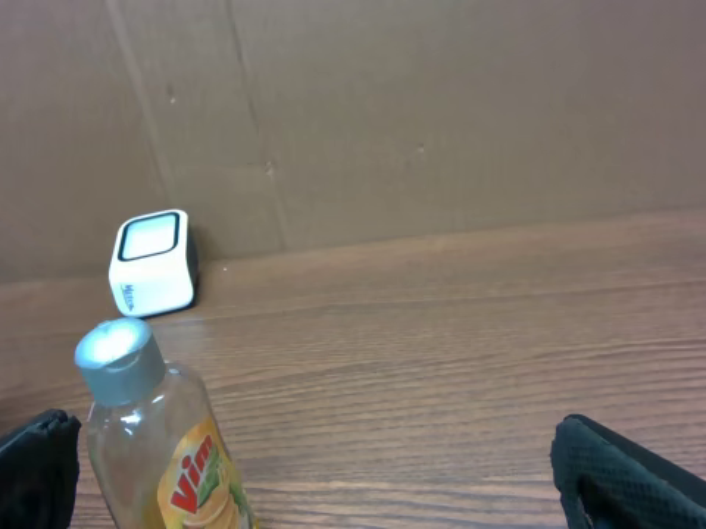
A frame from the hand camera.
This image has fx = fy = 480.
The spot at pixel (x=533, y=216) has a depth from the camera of 0.605 meters.
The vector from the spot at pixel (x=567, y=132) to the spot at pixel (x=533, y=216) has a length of 0.105 meters.
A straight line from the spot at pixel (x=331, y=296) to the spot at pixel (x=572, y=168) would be 0.321 meters long.
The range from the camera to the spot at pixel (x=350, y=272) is 0.572 meters.
